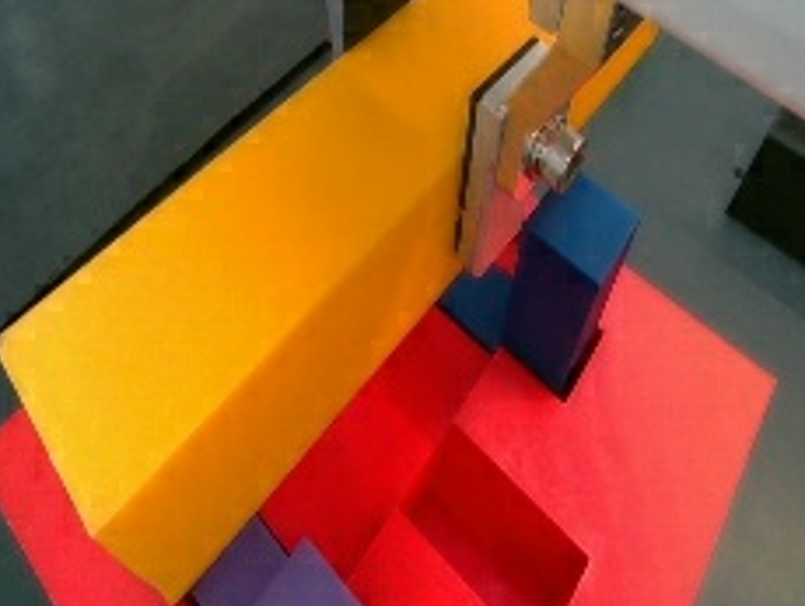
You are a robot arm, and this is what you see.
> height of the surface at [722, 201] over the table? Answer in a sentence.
Its height is 0 mm.
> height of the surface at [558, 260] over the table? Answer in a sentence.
Its height is 106 mm.
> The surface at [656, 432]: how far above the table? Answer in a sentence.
Its height is 53 mm.
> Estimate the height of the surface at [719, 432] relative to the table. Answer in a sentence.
It's 53 mm up.
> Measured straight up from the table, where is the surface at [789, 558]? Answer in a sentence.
It's 0 mm up.
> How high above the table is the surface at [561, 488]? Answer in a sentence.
Its height is 53 mm.
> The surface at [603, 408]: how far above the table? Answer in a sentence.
It's 53 mm up.
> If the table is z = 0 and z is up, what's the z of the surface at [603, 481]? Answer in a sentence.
It's 53 mm up.
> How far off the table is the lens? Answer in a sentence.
The camera is at 252 mm.
